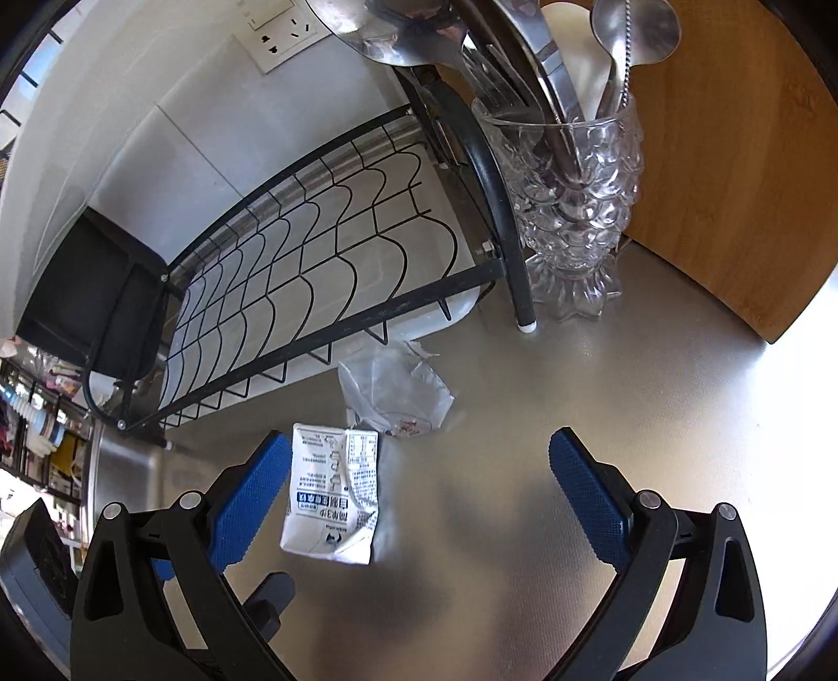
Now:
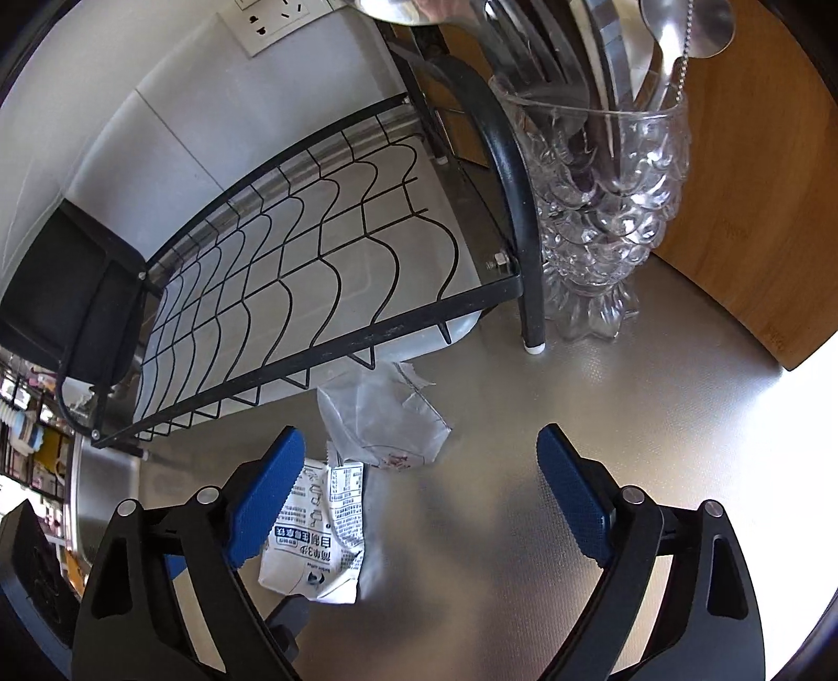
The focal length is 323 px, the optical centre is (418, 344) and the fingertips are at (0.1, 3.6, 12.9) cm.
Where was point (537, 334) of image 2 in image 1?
[526, 314]
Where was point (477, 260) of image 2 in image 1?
[474, 252]
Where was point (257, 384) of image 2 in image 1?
[285, 359]
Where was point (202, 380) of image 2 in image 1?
[230, 366]
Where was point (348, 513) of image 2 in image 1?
[364, 476]
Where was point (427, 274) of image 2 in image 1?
[431, 266]
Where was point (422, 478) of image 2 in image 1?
[431, 445]
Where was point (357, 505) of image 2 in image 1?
[372, 470]
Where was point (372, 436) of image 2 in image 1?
[385, 405]
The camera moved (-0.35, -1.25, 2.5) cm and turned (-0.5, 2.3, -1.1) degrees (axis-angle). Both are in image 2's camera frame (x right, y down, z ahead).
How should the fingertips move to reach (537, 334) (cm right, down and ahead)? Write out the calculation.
In image 1: (526, 314)
Lens distortion: small
Corrected for the turn = (526, 314) rotated by (0.5, -2.3, 1.1) degrees = (512, 313)
Shift in x = 512 - 537 = -25 px
Pixels from centre = 512 - 418 = 94 px
Depth = (focal length × move right - pixels from centre × move ahead) / shift = (323 × (-0.35) - 94 × 2.5) / (-25) = (-113.05 - 235) / (-25) = -348.05 / (-25) = 13.9 cm
Right of the camera ≈ 5.4 cm
Down from the camera ≈ -0.4 cm
Offset = (right, down, depth) - fingertips = (5.4, -0.4, 13.9) - (0.1, 3.6, 12.9) = (5.3, -4.0, 1.0) cm
Between the fingers? no
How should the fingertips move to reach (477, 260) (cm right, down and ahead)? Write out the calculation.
In image 1: (474, 252)
Lens distortion: small
Corrected for the turn = (474, 252) rotated by (0.5, -2.3, 1.1) degrees = (463, 250)
Shift in x = 463 - 477 = -14 px
Pixels from centre = 463 - 418 = 45 px
Depth = (focal length × move right - pixels from centre × move ahead) / shift = (323 × (-0.35) - 45 × 2.5) / (-14) = (-113.05 - 112.5) / (-14) = -225.55 / (-14) = 16.1 cm
Right of the camera ≈ 3.1 cm
Down from the camera ≈ -4.3 cm
Offset = (right, down, depth) - fingertips = (3.1, -4.3, 16.1) - (0.1, 3.6, 12.9) = (3.0, -7.9, 3.2) cm
Between the fingers? no
